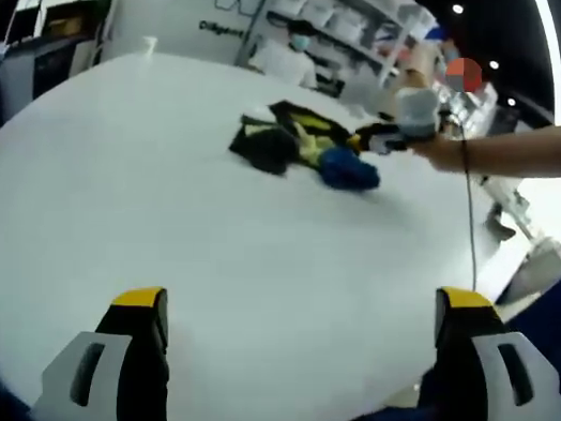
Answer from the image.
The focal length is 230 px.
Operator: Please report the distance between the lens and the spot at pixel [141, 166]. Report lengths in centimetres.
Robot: 23.5 cm
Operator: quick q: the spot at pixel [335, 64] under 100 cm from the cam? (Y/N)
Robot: N
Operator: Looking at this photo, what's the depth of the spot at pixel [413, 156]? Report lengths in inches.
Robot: 32.9 in
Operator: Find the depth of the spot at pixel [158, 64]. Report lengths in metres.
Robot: 0.597 m
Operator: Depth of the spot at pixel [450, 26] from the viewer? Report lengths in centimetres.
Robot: 200.7 cm
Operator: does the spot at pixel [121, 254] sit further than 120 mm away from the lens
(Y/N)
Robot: Y
